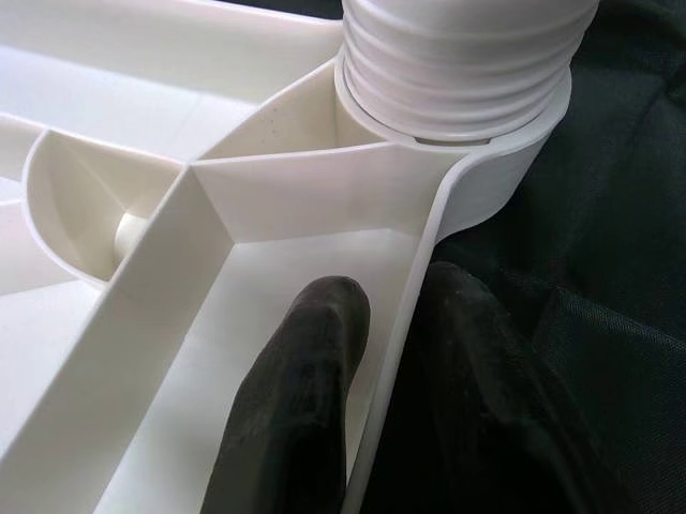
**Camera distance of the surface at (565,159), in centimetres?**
Looks like 13.5 centimetres.

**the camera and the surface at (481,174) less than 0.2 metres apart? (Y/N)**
Y

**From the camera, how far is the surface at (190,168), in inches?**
I'd estimate 4.5 inches.

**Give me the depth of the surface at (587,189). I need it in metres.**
Maybe 0.129 metres.

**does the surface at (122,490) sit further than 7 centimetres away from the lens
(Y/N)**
Y

